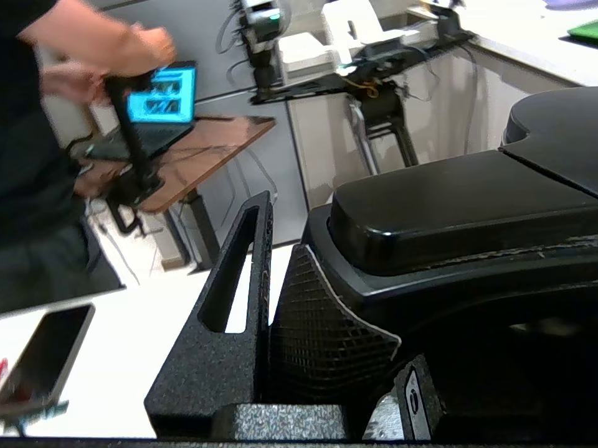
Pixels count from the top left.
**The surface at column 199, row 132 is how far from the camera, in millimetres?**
1283 millimetres

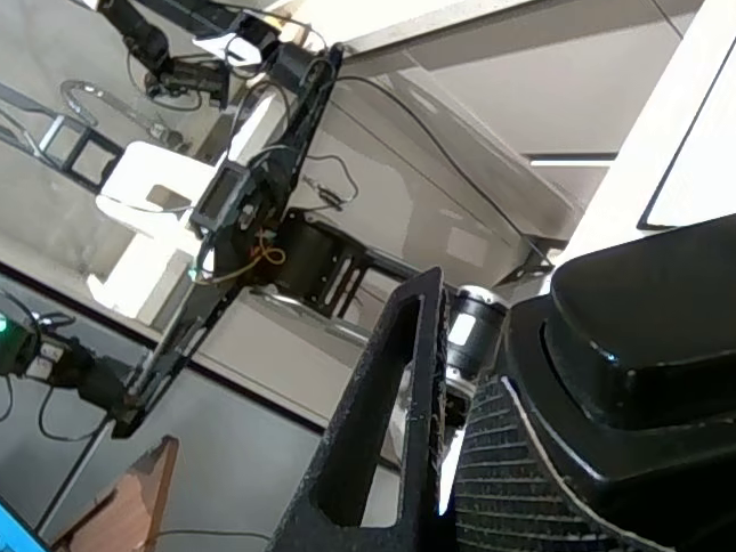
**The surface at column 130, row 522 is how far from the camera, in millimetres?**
1144 millimetres

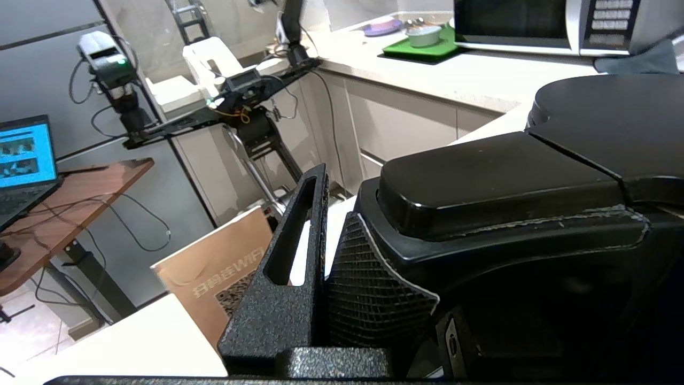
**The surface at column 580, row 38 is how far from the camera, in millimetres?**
797 millimetres

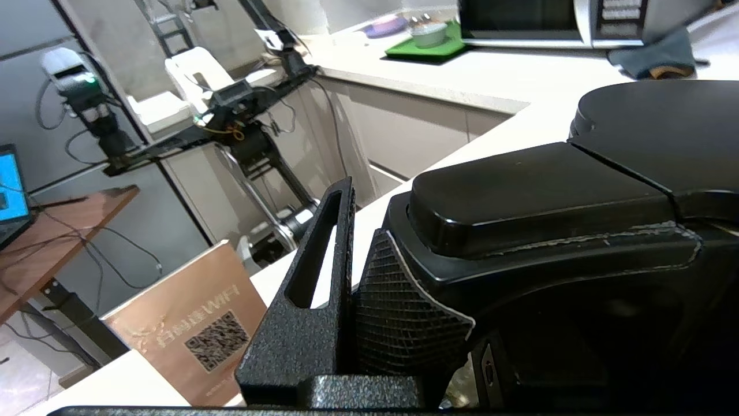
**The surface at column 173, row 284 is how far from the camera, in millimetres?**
297 millimetres

